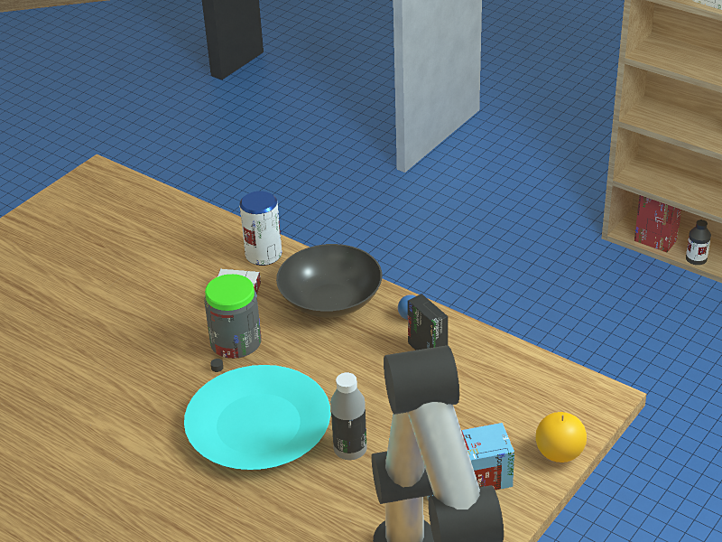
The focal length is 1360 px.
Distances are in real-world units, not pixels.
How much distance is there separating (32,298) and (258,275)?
0.399 meters

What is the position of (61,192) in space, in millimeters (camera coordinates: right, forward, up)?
(-577, 2627, 151)

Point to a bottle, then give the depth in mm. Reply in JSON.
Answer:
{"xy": [348, 418], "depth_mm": 2003}

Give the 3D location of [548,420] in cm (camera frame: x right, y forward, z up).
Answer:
(27.8, 201.8, -22.1)

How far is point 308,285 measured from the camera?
2373 mm

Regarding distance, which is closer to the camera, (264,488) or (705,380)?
(264,488)

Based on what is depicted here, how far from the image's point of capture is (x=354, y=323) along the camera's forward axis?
2300 mm

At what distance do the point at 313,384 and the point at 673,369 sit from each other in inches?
62.18

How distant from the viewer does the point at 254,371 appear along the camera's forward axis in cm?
219.0

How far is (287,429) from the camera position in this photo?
2.107 meters

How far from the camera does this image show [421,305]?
7.166 ft

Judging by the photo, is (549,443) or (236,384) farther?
(236,384)

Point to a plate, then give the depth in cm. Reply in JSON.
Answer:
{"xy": [257, 416], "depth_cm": 213.1}

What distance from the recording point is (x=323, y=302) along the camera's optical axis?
7.679ft

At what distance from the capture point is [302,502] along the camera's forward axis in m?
1.996

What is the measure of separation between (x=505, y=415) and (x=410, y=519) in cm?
34.7

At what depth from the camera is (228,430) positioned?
83.07 inches

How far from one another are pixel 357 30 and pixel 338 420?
10.100 feet

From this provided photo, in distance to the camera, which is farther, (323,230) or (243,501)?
(323,230)
